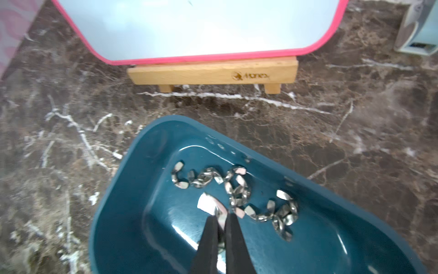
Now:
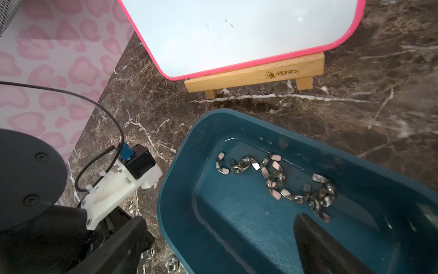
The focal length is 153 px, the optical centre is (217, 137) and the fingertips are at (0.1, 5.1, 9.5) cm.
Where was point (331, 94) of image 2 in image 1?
[298, 102]
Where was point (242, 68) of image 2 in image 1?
[203, 63]
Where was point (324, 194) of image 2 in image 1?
[287, 212]
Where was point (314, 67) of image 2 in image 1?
[286, 74]
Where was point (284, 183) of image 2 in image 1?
[248, 199]
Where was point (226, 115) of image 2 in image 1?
[183, 124]
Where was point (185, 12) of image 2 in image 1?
out of view
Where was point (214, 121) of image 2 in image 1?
[169, 129]
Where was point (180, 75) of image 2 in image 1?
[122, 58]
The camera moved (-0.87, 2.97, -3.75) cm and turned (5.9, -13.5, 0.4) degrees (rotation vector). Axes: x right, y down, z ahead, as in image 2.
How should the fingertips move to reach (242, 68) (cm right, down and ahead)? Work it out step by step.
Match in image 1: (203, 63)
Lens distortion: small, but non-square pixels can throw off triangulation
Depth ≈ 21.2 cm
Right of the camera ≈ 3.5 cm
Down from the camera ≈ -8.9 cm
Offset = (right, down, depth) − fingertips = (3.5, -8.9, 21.2) − (0.1, 5.1, 9.5) = (3.4, -14.0, 11.7) cm
Between the fingers? no
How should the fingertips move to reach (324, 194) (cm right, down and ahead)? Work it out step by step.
Match in image 1: (287, 212)
Lens distortion: small
Without the rotation = (287, 212) rotated by (-5.9, 13.5, -0.4) degrees = (345, 246)
Parallax in y = 246 − 194 = 52 px
Pixels from centre = 246 − 137 = 109 px
Depth = (focal length × move down − pixels from centre × move ahead) ÷ parallax = (153 × 2.97 − 109 × (-3.75)) ÷ 52 = (454.41 − (-408.75)) ÷ 52 = 863.16 ÷ 52 = 16.6 cm
Right of the camera ≈ 11.6 cm
Down from the camera ≈ 5.8 cm
Offset = (right, down, depth) − fingertips = (11.6, 5.8, 16.6) − (0.1, 5.1, 9.5) = (11.5, 0.7, 7.1) cm
Between the fingers? no
